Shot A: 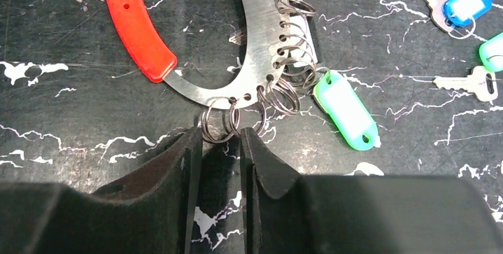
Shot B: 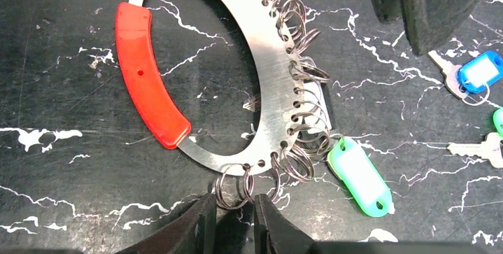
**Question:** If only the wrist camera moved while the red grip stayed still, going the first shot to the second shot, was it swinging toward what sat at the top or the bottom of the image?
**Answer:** the top

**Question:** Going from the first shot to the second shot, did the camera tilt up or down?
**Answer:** up

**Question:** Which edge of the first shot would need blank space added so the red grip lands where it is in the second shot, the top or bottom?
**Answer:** top

